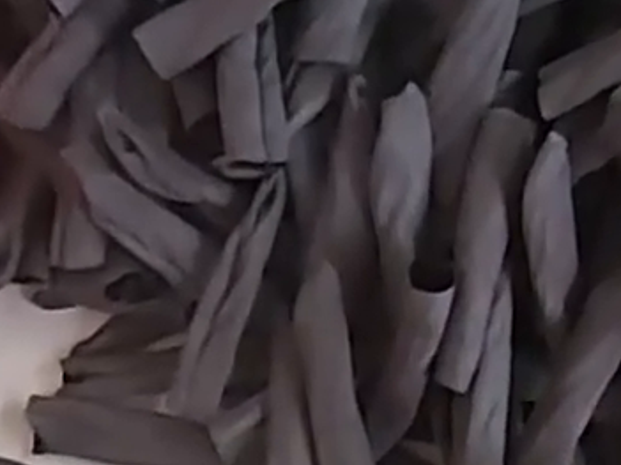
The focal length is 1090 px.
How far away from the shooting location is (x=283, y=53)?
633 mm

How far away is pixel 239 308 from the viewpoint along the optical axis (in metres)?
0.659

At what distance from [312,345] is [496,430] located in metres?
0.115

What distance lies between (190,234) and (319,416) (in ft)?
0.435

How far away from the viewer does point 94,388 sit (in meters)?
0.714

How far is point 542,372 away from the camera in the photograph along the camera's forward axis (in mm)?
613

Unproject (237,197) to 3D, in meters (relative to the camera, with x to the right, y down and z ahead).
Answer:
(-0.039, -0.020, 0.665)

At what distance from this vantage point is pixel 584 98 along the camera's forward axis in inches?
21.40

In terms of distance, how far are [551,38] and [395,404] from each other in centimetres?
22.3

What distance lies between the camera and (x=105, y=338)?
732 mm

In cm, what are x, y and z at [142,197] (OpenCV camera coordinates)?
(-9.2, -2.0, 66.9)

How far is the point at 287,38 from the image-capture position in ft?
2.079

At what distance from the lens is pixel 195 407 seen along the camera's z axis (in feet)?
2.176

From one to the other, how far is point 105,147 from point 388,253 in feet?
0.578

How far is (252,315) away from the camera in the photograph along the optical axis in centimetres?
66.6

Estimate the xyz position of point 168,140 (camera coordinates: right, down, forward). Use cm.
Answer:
(-7.9, -5.4, 68.3)

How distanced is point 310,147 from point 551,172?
0.506 feet
